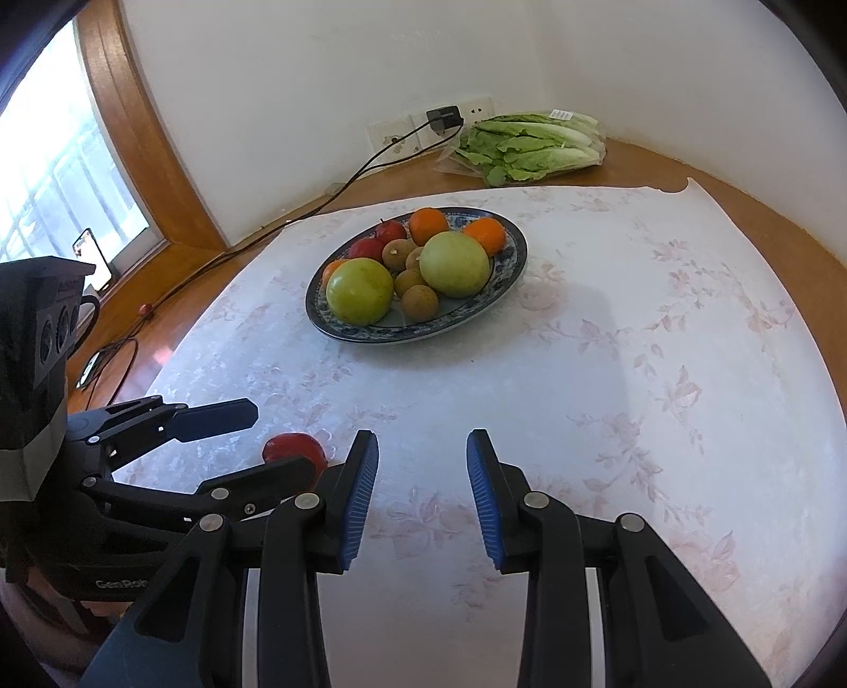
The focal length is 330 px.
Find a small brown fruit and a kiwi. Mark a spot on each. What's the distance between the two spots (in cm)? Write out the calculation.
Small brown fruit: at (407, 278), depth ≈ 21.7 cm
Kiwi: at (419, 302), depth ≈ 20.1 cm
Gap in the image plane ≈ 2.1 cm
Depth gap = 21.7 - 20.1 = 1.6 cm
Straight-line distance = √(gap in the image plane² + depth gap²) = √(2.1² + 1.6²) = 2.6 cm
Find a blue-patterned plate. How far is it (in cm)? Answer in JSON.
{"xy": [392, 331], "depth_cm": 21.2}
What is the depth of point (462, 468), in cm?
14.7
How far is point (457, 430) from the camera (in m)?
0.161
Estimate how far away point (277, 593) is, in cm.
4.6
